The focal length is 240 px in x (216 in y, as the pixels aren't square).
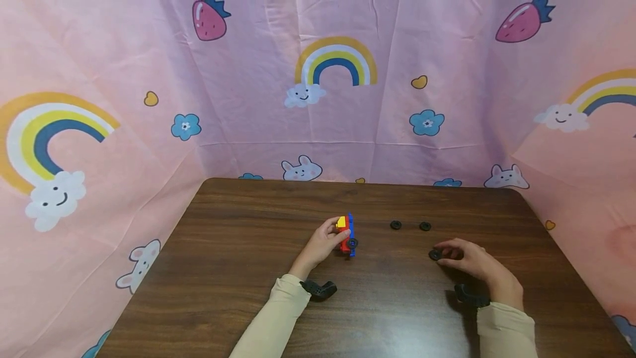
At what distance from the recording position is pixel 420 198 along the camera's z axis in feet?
2.360

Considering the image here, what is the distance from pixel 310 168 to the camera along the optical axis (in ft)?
2.444

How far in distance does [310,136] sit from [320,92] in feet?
0.455

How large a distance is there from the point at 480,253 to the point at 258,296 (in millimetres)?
481

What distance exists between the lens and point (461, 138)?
634 mm

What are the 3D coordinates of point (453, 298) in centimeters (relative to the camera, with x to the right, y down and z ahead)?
(27.0, 28.5, 51.0)

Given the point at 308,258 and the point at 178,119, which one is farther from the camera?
the point at 178,119

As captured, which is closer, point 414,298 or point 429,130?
point 414,298

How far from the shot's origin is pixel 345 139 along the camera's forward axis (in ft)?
2.181

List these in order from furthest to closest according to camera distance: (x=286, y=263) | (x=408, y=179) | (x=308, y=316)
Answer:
(x=408, y=179) > (x=286, y=263) > (x=308, y=316)

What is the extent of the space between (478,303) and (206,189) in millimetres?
771

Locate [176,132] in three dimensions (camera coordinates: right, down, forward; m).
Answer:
(-0.382, -0.129, 0.603)

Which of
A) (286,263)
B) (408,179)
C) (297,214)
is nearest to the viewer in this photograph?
(286,263)

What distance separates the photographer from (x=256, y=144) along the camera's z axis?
2.294 feet

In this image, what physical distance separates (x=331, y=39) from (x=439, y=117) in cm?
32.2

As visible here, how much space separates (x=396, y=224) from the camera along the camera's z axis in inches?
25.13

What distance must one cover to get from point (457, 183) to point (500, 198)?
147mm

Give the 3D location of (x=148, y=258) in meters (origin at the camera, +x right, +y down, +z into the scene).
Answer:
(-0.419, 0.209, 0.560)

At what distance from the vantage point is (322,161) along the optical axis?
2.392 feet

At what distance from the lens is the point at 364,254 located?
22.97 inches

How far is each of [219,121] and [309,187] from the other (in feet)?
1.084

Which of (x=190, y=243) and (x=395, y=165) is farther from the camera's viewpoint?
(x=395, y=165)

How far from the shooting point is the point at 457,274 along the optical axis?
0.543m
